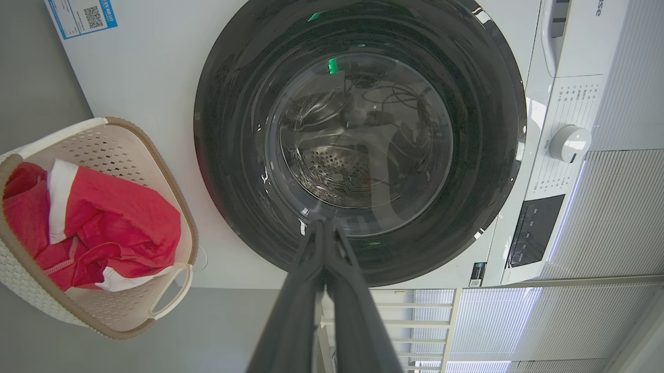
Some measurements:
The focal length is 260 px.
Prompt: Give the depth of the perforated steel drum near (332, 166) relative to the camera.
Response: 42.9 cm

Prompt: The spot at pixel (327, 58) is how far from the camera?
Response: 34.4 cm

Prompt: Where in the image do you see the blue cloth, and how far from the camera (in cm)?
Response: no blue cloth visible

